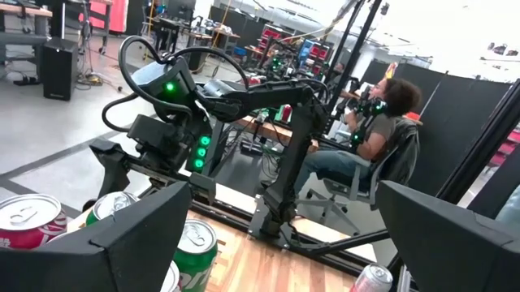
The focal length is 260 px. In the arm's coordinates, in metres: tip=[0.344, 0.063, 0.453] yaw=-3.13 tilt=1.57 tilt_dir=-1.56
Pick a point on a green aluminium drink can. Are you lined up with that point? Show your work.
Green aluminium drink can: at (196, 254)
Going straight down, the gripper lands: below the picture
Offset right in the picture ≈ -0.031 m
Offset up in the picture ≈ 0.132 m
Picture right, in the arm's axes = (cos(yaw), sin(yaw)) = (cos(-3.13), sin(-3.13)) = (-1.000, -0.012)
Picture up, in the arm's axes = (-sin(yaw), cos(yaw)) = (0.012, -1.000)
Move = offset right × picture right + offset up × picture up = -0.031 × (-1.000, -0.012) + 0.132 × (0.012, -1.000) = (0.033, -0.132) m
Goal = tip + move = (0.344, 0.063) + (0.033, -0.132) = (0.377, -0.069) m
Distance to move = √(0.033² + (-0.132)²) = 0.136 m
Lined up (within 0.02 m)? 0.136 ≥ 0.02, so no
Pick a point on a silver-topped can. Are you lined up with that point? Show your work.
Silver-topped can: at (174, 278)
Going straight down, the gripper lands: below the picture
Offset right in the picture ≈ -0.044 m
Offset up in the picture ≈ 0.094 m
Picture right, in the arm's axes = (cos(yaw), sin(yaw)) = (cos(-3.13), sin(-3.13)) = (-1.000, -0.012)
Picture up, in the arm's axes = (-sin(yaw), cos(yaw)) = (0.012, -1.000)
Move = offset right × picture right + offset up × picture up = -0.044 × (-1.000, -0.012) + 0.094 × (0.012, -1.000) = (0.045, -0.093) m
Goal = tip + move = (0.344, 0.063) + (0.045, -0.093) = (0.389, -0.030) m
Distance to move = √(0.045² + (-0.093)²) = 0.103 m
Lined up (within 0.02 m)? 0.103 ≥ 0.02, so no
